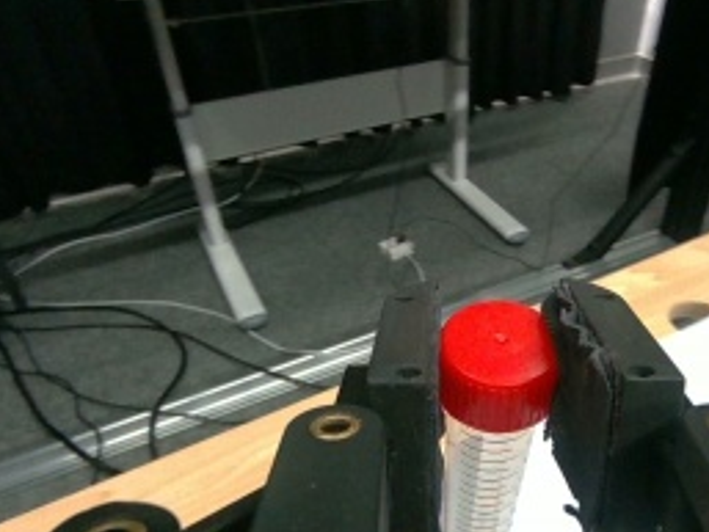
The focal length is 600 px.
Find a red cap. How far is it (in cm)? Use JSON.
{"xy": [500, 367], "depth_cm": 8.9}
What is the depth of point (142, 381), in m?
1.26
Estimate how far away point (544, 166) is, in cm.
202.8
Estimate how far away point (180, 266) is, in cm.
159.4
